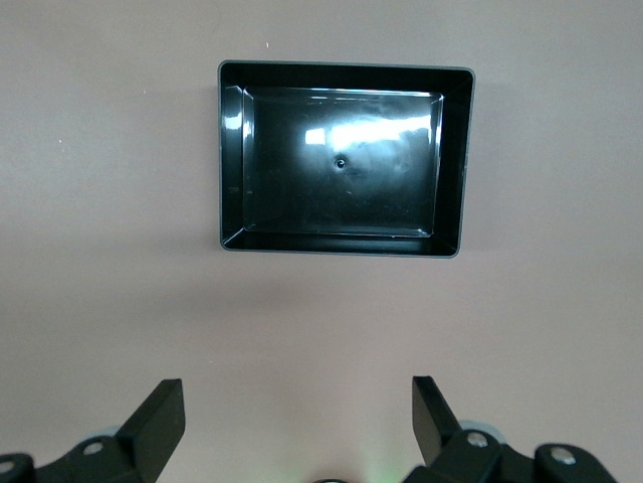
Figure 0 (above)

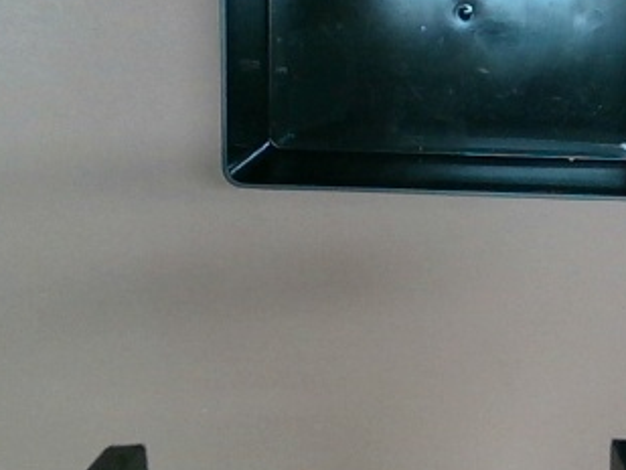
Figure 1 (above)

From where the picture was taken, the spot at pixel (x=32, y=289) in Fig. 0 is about 0.641 meters away.
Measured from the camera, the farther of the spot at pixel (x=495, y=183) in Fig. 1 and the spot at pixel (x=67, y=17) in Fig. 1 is the spot at pixel (x=67, y=17) in Fig. 1.
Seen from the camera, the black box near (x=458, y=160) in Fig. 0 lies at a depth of 0.528 meters.
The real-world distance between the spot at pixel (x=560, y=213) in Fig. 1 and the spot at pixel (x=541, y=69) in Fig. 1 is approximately 0.115 meters.
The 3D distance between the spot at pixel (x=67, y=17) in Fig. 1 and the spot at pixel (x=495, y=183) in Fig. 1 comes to 0.355 meters.
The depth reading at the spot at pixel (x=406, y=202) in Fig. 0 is 0.606 meters.
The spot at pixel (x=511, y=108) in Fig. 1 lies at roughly 0.588 meters from the camera.
